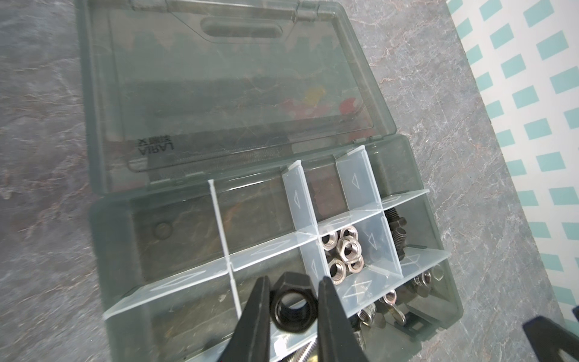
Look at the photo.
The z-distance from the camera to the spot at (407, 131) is 311 millimetres.
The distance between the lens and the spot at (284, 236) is 204 millimetres.
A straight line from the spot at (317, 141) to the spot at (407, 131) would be 160 millimetres long.
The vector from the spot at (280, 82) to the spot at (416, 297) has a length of 307 millimetres.
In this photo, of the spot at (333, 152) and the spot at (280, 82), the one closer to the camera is the spot at (333, 152).
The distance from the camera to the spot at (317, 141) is 252 millimetres.
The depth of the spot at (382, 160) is 275 millimetres.
